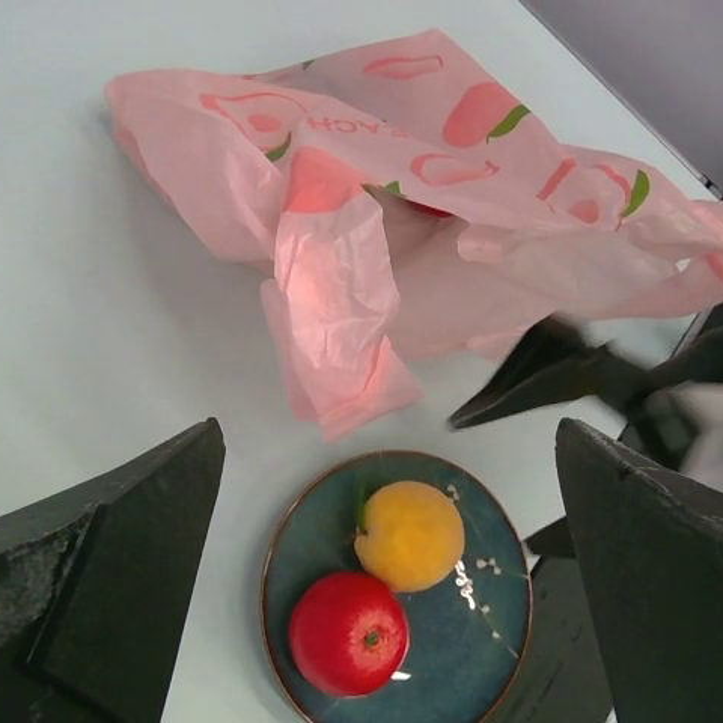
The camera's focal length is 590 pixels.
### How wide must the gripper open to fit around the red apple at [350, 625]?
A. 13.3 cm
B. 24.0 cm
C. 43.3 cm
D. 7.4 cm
D. 7.4 cm

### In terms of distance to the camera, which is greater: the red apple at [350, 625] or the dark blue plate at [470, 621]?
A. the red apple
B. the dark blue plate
B. the dark blue plate

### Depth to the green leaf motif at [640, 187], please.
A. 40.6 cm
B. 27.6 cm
A. 40.6 cm

